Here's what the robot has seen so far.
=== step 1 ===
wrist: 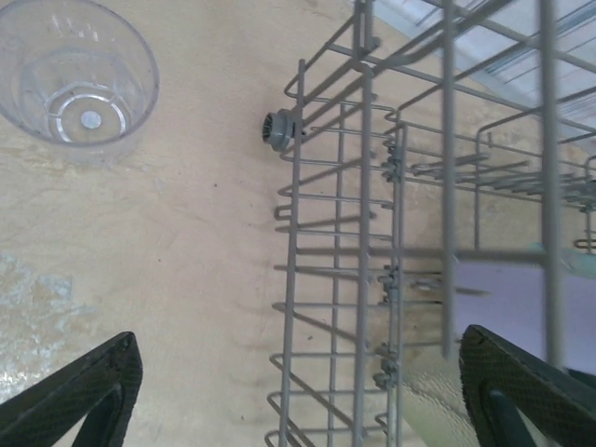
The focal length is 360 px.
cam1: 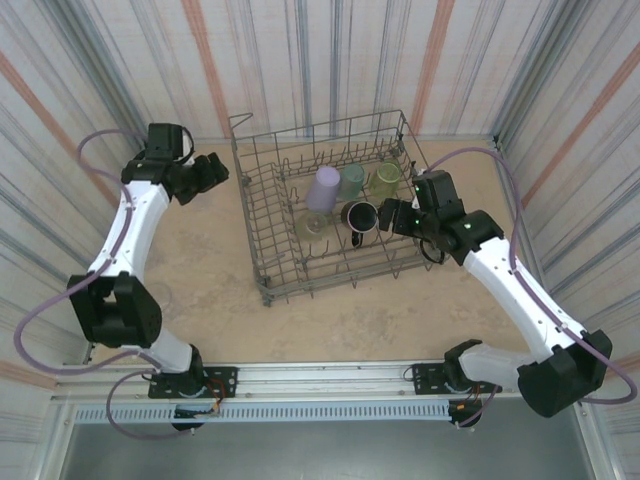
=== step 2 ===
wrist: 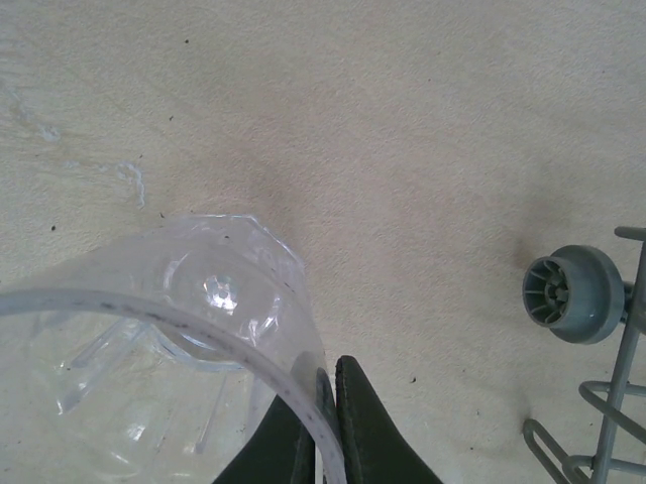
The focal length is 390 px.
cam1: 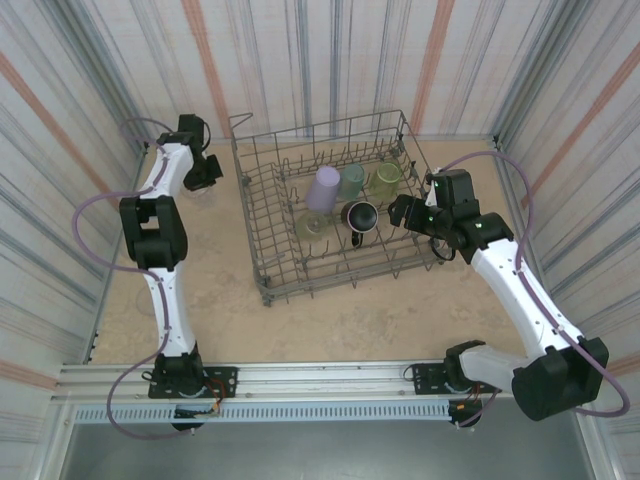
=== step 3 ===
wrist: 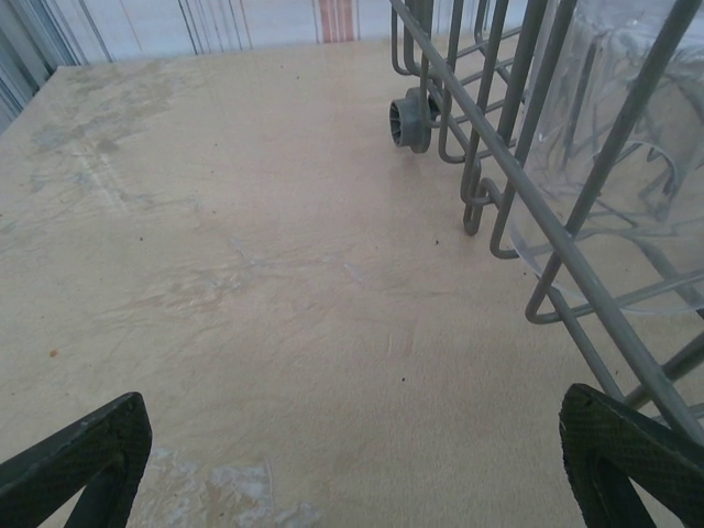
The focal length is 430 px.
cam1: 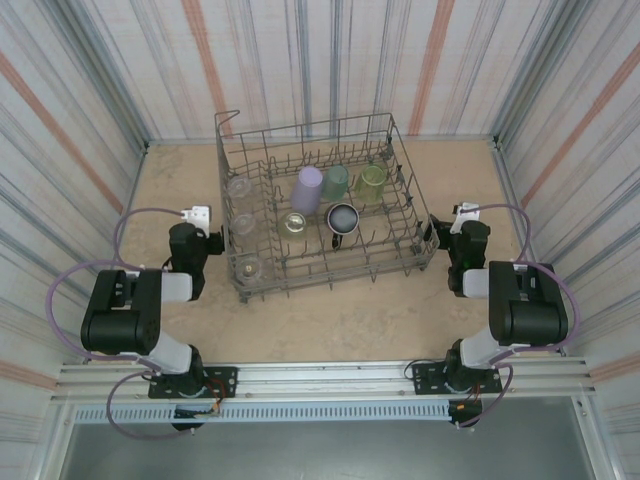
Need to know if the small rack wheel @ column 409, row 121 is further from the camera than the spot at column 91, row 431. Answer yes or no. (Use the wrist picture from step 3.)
Yes.
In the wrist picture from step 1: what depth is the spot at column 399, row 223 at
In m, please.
0.375 m.
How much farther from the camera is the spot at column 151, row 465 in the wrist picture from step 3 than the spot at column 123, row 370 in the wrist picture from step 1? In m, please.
0.071 m.
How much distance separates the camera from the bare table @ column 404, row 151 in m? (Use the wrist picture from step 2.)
0.157 m.
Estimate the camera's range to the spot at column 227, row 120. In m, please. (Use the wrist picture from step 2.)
0.150 m.
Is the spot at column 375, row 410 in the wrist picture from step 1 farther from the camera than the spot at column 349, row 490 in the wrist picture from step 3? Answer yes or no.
Yes.
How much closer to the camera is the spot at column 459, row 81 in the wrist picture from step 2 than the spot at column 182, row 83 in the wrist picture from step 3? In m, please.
0.194 m.
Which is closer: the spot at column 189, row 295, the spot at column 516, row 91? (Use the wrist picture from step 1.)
The spot at column 189, row 295.
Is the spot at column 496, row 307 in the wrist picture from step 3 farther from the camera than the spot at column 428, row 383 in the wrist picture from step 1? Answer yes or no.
No.
